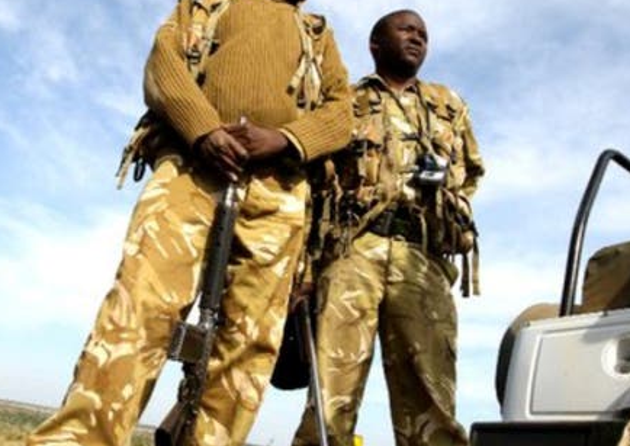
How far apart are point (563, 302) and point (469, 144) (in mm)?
2168

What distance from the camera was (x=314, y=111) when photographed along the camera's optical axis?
134 inches

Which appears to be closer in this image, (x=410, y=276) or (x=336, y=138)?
(x=336, y=138)

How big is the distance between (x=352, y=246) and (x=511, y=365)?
1647 mm

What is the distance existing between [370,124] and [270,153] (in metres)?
1.46

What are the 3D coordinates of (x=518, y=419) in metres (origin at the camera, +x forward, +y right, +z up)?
(2.49, 0.59, -0.57)

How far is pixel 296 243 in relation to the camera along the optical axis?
130 inches

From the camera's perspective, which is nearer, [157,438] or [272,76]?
[157,438]

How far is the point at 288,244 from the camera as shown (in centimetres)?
324

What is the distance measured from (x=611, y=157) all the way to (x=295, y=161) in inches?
46.2

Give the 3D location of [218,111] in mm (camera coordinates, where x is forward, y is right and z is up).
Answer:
(3242, -376, 435)

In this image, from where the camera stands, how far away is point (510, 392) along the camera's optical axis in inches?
101

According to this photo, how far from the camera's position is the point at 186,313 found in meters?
2.91

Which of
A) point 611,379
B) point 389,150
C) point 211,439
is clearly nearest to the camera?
point 611,379

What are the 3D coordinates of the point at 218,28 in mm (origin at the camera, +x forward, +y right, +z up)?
(3464, -402, 812)

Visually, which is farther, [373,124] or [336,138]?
[373,124]

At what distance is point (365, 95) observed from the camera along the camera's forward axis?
470 centimetres

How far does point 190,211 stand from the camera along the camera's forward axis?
298 cm

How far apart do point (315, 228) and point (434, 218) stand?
65 centimetres

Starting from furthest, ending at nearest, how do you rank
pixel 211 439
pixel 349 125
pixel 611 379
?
pixel 349 125 > pixel 211 439 > pixel 611 379

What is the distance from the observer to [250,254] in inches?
123

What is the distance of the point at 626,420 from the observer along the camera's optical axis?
2.21m

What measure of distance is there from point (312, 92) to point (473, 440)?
1606mm
